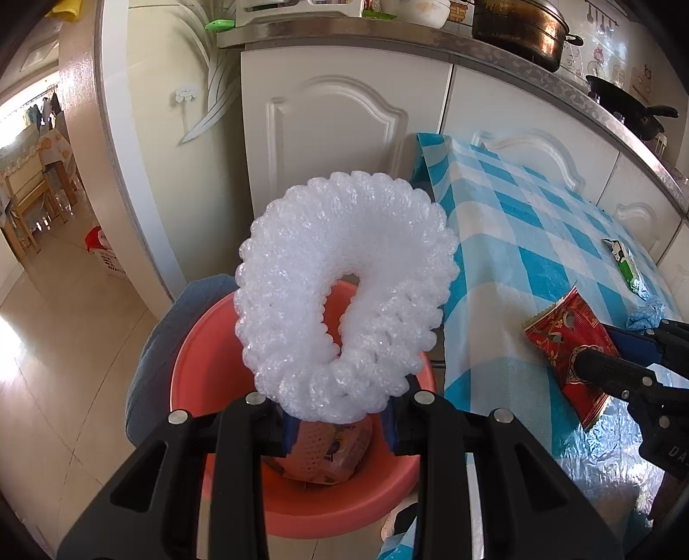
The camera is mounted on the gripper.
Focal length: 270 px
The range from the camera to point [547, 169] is 36.7 cm.
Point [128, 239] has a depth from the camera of 39.8 cm.
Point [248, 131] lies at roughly 47.9 cm from the camera.
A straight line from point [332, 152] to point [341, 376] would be 50.4 cm long.
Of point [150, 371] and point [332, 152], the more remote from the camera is point [332, 152].
